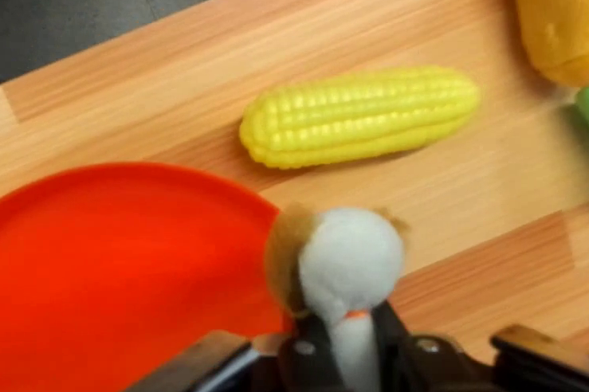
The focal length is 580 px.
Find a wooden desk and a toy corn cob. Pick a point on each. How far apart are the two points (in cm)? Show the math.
Wooden desk: pixel (481, 219), depth ≈ 25.6 cm
Toy corn cob: pixel (361, 119), depth ≈ 22.1 cm
Difference in the image plane ≈ 6.9 cm
Depth difference = 25.6 - 22.1 = 3.5 cm
Total distance = sqrt(difference in the image plane^2 + depth difference^2) = sqrt(6.9^2 + 3.5^2) = 7.7 cm
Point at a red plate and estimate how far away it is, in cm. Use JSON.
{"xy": [81, 307], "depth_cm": 24.7}
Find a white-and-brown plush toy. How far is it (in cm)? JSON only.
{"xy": [351, 260], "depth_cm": 14.8}
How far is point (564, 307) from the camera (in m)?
0.267
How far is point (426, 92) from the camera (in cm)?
22.4
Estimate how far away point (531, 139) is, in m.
0.252
